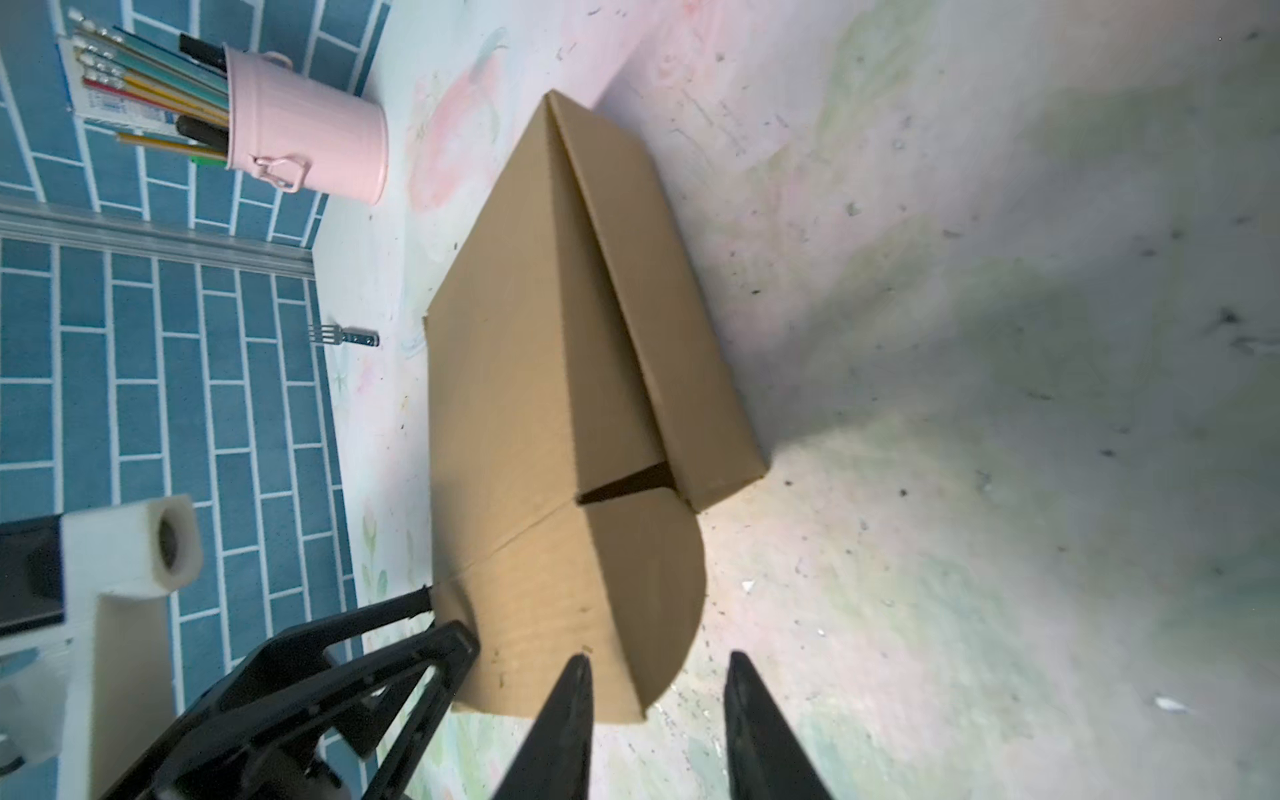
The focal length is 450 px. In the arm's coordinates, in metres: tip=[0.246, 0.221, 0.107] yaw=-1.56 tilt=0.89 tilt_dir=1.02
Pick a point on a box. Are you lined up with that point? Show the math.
Box: at (593, 437)
Going straight down, the gripper lands at: (838, 563)
Gap right in the picture ≈ -0.036 m
Gap up in the picture ≈ 0.043 m
Picture right, in the arm's axes = (cos(yaw), sin(yaw)) = (cos(-1.56), sin(-1.56)) = (0.011, -1.000)
Picture up, in the arm's axes = (-sin(yaw), cos(yaw)) = (1.000, 0.011)
Move = gap right · picture right + gap up · picture up = -0.036 · (0.011, -1.000) + 0.043 · (1.000, 0.011) = (0.043, 0.036) m
Target = tip + move = (0.246, 0.221) + (0.043, 0.036) = (0.289, 0.257) m
Length of the move = √(0.043² + 0.036²) = 0.056 m
Lined up (within 0.02 m)? 0.056 ≥ 0.02, so no
